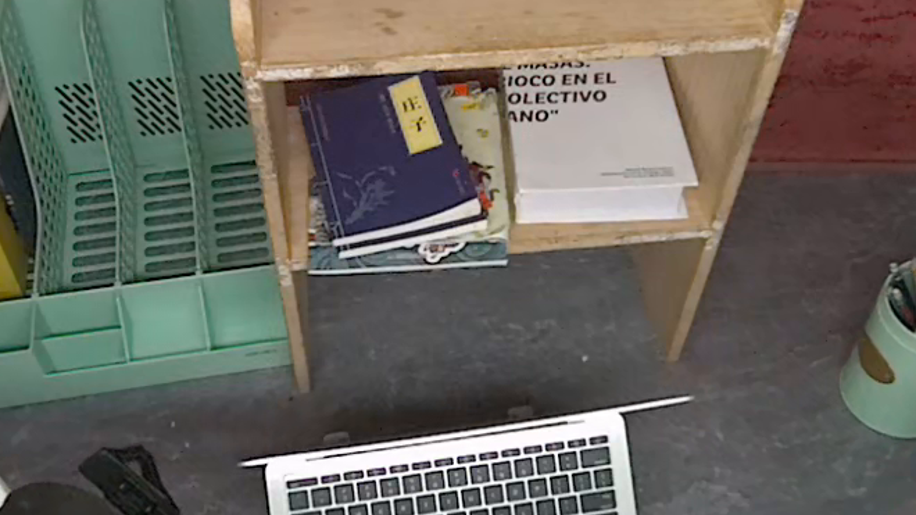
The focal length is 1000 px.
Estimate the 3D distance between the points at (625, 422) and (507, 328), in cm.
25.1
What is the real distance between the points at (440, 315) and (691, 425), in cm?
28.5
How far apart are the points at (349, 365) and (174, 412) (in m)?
0.18
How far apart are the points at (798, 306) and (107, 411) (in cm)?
74.5
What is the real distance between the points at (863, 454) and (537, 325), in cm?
35.0
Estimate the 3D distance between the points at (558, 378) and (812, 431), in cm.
25.8
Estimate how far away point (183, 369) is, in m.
1.03
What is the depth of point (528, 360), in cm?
106.0
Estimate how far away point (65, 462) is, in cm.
97.5
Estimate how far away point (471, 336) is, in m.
1.07
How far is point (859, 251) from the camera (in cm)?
115.8
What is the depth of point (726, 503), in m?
0.96
